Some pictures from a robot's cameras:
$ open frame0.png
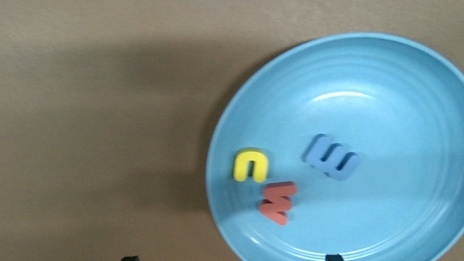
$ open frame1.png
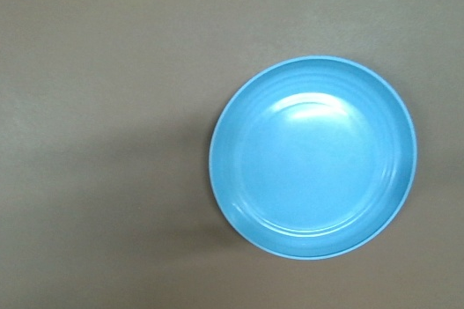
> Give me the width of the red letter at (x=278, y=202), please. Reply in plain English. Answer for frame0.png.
About 2.3cm across.
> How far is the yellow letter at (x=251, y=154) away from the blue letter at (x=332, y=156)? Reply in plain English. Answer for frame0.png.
Straight line: 5.9cm.
